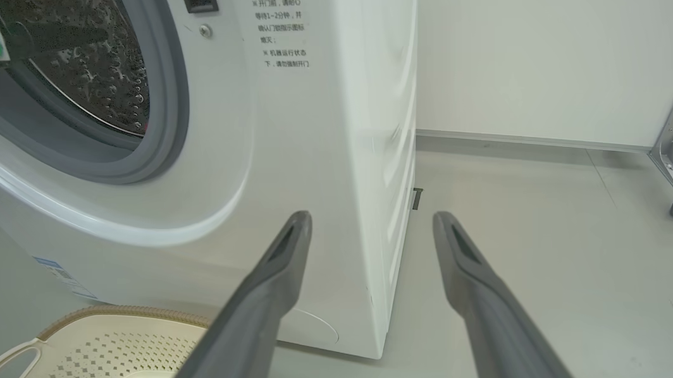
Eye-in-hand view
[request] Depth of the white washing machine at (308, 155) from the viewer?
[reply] 23.7 cm
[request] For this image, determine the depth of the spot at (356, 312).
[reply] 35.2 cm
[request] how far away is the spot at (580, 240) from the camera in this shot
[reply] 56.0 cm
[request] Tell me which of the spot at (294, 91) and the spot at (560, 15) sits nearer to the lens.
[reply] the spot at (294, 91)
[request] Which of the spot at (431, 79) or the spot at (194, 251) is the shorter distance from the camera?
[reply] the spot at (194, 251)
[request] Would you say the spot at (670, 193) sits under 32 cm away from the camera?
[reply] no
